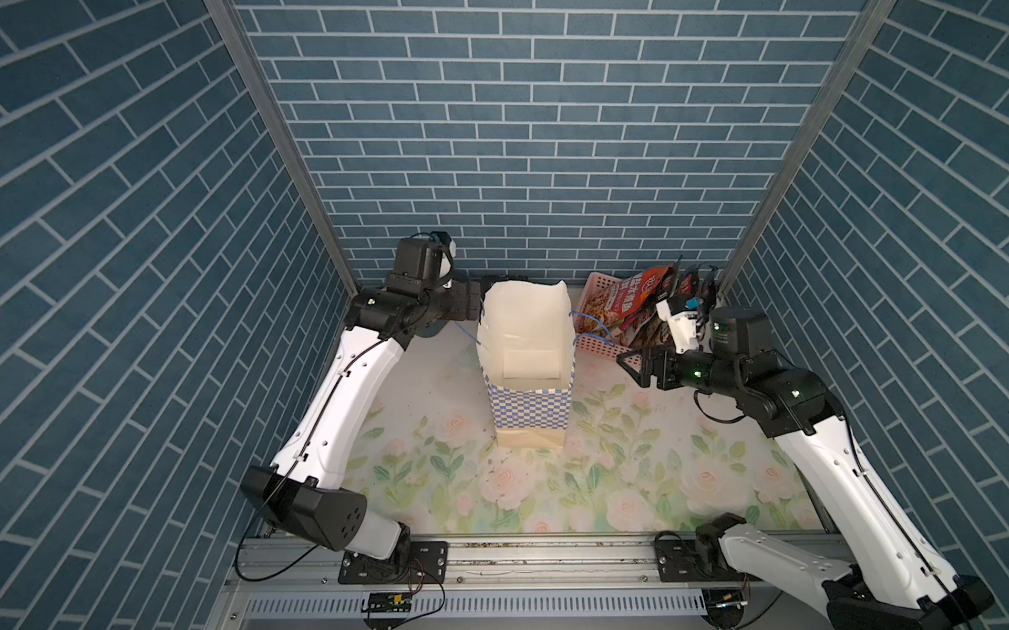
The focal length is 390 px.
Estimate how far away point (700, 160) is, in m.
0.956
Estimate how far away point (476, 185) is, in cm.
100.6
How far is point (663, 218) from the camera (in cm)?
108.4
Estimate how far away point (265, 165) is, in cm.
84.9
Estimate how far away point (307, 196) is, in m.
0.994
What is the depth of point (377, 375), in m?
0.475
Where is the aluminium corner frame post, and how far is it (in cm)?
(291, 154), 90.7 cm
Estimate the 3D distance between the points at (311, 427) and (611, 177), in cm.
88.2
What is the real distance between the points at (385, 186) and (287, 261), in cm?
30.3
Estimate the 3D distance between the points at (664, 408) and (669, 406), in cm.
1.7
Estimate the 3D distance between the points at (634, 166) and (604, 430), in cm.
65.7
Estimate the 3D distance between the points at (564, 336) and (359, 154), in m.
0.661
